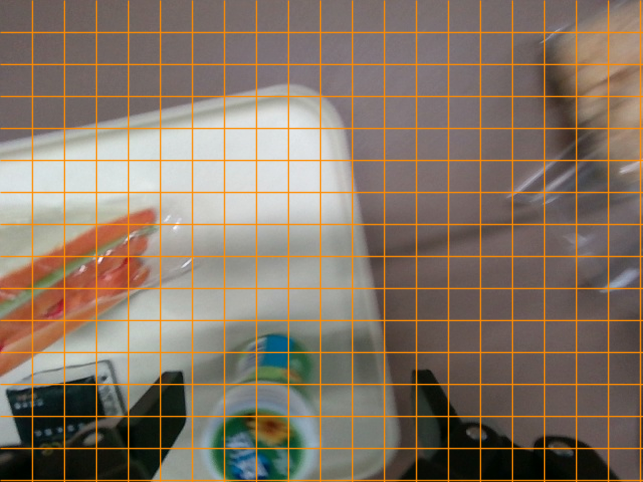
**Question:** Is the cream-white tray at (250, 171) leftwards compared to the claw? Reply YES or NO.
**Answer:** YES

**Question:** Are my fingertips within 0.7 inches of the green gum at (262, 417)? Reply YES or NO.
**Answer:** NO

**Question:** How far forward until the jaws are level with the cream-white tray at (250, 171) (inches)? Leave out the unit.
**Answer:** 3.9

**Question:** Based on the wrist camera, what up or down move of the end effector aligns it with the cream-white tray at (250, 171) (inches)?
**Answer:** up: 3.3

